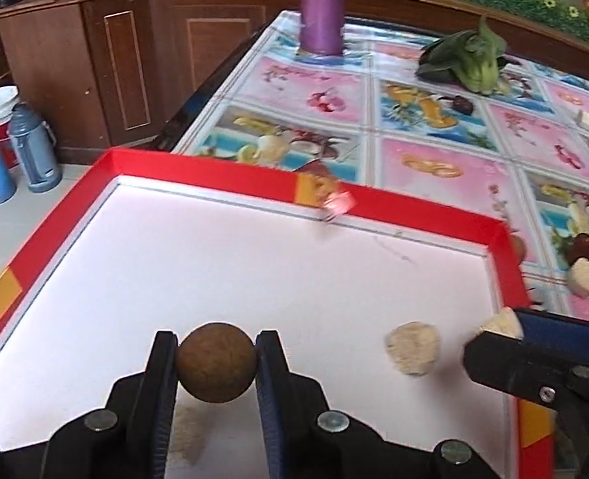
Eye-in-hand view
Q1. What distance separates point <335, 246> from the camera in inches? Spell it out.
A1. Nine inches

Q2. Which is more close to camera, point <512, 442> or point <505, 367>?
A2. Point <505, 367>

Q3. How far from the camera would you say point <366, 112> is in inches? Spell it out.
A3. Sixteen inches

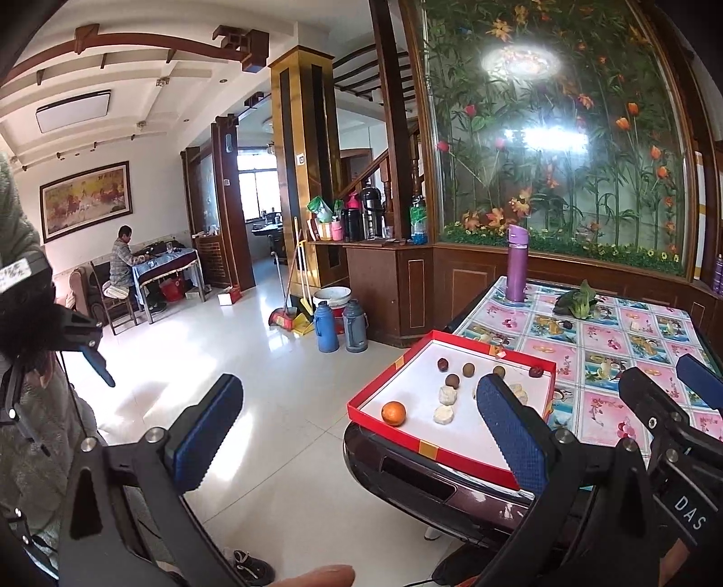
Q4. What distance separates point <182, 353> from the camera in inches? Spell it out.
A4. Eighty-one inches

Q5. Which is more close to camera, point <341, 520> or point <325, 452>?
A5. Point <341, 520>

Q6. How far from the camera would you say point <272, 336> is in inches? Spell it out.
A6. Ninety inches

